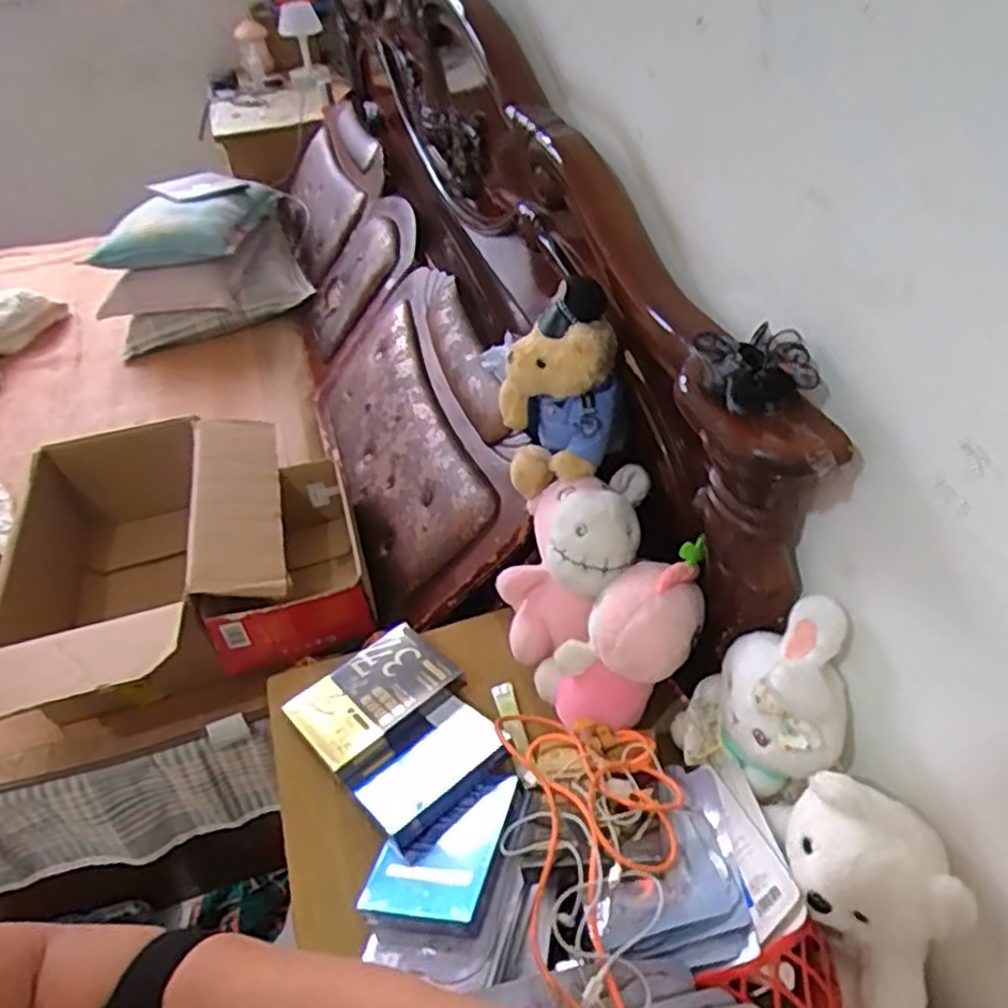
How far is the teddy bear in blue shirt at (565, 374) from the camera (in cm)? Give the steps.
Endpoints: (564, 280), (570, 481)
Physical span ≈ 23.0 cm
Apparent span = √((570 − 564)² + (481 − 280)²) = 201 px
Focal length ≈ 750 px
Distance from the camera = focal length × physical span ÷ apparent span = 750 × 23.0 ÷ 201 = 85.8 cm
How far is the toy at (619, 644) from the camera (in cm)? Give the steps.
Endpoints: (705, 543), (556, 716)
Physical span ≈ 23.6 cm
Apparent span = √((705 − 556)² + (716 − 543)²) = 228 px
Distance from the camera = focal length × physical span ÷ apparent span = 750 × 23.6 ÷ 228 = 77.6 cm
